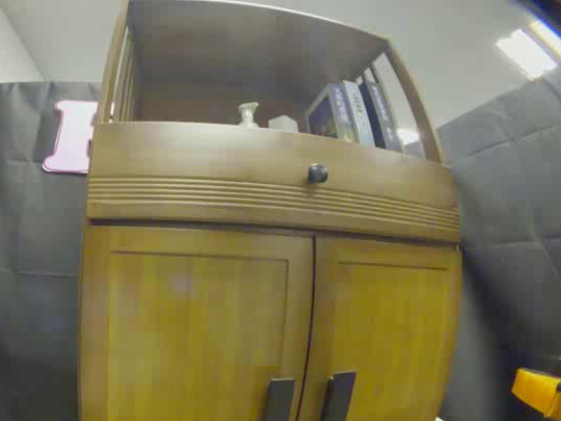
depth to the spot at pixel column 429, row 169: 15.3 inches
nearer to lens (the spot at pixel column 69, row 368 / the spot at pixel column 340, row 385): The spot at pixel column 340, row 385
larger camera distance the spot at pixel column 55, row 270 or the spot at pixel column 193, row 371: The spot at pixel column 55, row 270
